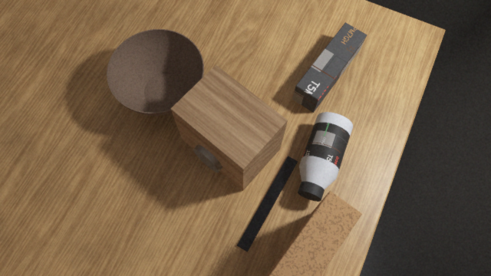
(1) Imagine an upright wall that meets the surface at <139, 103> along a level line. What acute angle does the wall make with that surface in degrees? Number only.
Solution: 38
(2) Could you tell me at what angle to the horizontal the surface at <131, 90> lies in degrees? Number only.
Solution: 53
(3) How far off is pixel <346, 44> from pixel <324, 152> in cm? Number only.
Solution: 16.5
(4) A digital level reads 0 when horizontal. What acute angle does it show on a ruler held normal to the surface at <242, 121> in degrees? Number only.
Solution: 90
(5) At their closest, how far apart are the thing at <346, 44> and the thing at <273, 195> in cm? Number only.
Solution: 7.4
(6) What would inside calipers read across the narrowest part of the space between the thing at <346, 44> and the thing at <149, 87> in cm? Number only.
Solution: 12.0
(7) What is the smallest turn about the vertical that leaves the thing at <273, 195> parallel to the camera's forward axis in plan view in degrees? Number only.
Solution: 29
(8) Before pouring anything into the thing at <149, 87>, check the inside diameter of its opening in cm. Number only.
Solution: 12.0
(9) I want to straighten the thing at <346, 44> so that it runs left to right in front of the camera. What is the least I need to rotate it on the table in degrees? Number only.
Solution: 54
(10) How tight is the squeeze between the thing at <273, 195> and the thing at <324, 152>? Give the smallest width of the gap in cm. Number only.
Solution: 1.0
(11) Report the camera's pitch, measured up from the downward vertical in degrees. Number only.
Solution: 21
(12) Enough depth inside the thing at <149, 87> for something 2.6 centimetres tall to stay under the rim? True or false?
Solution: True.
